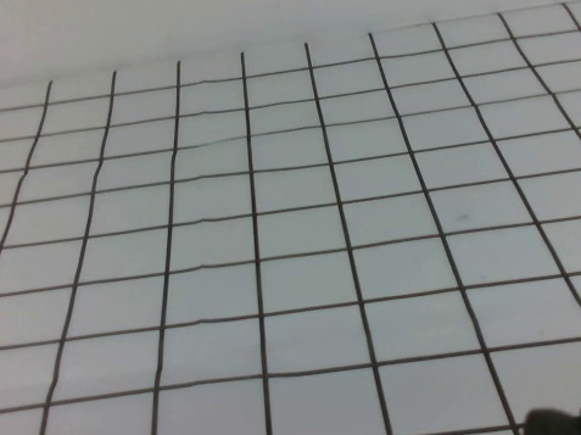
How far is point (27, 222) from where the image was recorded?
1.455 ft

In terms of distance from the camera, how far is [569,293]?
0.391 m

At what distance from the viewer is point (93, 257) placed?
0.412m

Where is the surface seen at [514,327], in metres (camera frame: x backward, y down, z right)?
(-0.375, 0.056, 0.114)

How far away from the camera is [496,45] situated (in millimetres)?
592

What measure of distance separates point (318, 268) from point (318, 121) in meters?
0.154

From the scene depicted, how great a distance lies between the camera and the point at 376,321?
0.377m

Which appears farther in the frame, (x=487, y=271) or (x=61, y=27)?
(x=61, y=27)

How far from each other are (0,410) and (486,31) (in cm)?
46.5

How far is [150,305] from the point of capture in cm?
37.8

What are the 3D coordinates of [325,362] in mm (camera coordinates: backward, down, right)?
(-354, 70, 17)

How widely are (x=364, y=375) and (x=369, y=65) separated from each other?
0.308m

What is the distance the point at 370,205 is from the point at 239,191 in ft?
0.269

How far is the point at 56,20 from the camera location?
561mm

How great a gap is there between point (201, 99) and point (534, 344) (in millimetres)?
304

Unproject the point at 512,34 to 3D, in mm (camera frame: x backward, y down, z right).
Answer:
(-600, -144, 175)

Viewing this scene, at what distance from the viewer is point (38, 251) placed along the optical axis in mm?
420

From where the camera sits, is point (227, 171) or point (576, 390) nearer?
point (576, 390)

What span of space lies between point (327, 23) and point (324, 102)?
3.43 inches

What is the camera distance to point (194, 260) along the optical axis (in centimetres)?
40.7
